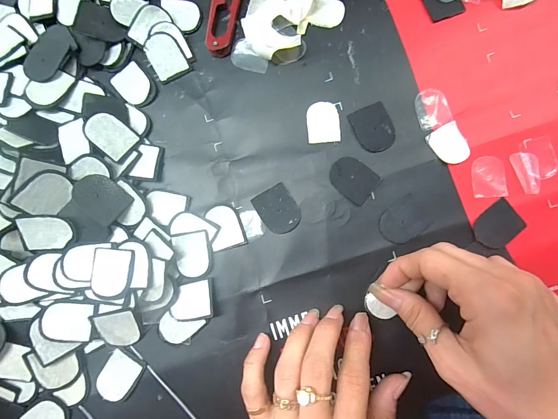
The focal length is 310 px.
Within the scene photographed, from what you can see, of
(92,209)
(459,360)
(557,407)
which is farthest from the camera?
(92,209)

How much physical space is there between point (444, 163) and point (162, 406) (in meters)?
0.267

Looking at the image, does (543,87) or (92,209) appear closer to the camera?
(92,209)

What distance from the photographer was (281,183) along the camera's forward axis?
22.9 cm

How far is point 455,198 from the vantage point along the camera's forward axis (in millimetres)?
224

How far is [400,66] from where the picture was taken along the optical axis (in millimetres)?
231

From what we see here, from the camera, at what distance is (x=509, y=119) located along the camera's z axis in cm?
23.0

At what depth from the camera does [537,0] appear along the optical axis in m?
0.232

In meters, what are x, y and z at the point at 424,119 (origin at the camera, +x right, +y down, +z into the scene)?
(0.109, -0.068, 0.230)

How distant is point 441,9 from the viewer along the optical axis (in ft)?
0.764

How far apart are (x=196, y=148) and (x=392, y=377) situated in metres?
0.211

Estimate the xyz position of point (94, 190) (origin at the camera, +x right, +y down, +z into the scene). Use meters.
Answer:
(-0.127, -0.013, 0.212)

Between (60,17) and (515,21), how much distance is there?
13.58 inches

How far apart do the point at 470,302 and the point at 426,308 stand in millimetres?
38

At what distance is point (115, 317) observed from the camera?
204mm

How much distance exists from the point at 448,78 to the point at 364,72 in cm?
6.4

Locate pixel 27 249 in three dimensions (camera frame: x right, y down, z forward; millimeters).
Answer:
(-171, 27, 208)

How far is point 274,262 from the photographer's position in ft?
0.733

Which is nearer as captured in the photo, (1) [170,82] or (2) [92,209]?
(2) [92,209]

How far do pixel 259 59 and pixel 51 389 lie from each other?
0.911ft

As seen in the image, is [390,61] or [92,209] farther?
[390,61]

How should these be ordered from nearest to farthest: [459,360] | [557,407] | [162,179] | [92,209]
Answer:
[557,407] → [459,360] → [92,209] → [162,179]

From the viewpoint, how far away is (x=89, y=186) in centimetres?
21.1
